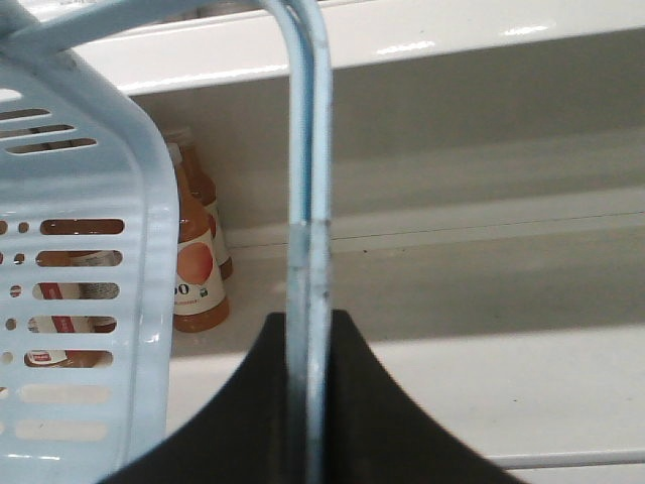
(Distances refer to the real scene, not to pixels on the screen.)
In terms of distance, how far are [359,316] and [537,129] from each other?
281 mm

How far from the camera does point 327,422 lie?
91mm

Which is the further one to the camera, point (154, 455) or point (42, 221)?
point (42, 221)

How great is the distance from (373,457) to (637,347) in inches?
17.80

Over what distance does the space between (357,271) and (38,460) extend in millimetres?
415

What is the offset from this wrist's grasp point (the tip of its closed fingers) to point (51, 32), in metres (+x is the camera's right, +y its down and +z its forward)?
(-0.079, -0.088, 0.034)

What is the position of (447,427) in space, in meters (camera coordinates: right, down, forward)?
(0.102, 0.151, 0.365)

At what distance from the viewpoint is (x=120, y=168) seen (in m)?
0.24

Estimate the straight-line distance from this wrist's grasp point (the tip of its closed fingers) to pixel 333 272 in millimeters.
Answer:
471

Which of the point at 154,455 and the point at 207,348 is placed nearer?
the point at 154,455

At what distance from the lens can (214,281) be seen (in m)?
0.53

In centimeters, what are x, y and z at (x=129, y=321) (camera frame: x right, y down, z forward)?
(-8.1, 4.5, 22.6)

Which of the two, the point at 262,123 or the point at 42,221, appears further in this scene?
the point at 262,123

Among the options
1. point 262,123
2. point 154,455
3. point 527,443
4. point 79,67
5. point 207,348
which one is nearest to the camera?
point 154,455

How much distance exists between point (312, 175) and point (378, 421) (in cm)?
4.9

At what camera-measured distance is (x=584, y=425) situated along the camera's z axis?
1.169ft

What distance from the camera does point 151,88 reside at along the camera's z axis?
237mm

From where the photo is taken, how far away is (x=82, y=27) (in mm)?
149

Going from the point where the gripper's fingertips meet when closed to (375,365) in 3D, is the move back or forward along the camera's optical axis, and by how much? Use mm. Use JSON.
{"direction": "back", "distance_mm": 31}

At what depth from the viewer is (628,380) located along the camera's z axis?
386 millimetres

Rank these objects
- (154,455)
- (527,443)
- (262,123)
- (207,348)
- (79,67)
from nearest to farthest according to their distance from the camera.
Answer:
(154,455)
(79,67)
(527,443)
(207,348)
(262,123)

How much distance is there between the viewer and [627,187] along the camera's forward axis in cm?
57.1

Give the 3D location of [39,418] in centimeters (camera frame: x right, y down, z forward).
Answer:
(-11.8, 8.7, 22.0)

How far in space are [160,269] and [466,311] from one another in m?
0.35

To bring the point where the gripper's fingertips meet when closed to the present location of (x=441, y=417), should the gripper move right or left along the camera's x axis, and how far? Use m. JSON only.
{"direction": "right", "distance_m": 0.100}

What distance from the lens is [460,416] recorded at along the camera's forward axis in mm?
373

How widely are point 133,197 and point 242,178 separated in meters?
0.35
